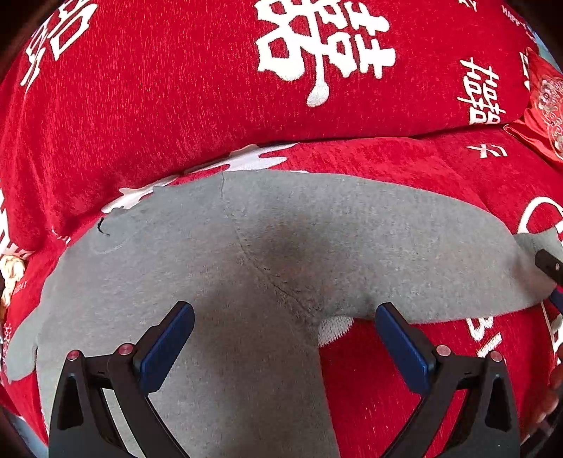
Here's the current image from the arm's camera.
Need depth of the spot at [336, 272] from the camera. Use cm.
14.7 centimetres
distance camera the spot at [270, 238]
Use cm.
17.6 centimetres
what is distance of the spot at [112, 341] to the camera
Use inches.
5.5 inches
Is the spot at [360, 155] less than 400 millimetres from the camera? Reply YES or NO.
YES
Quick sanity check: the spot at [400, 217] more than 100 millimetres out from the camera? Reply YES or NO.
YES
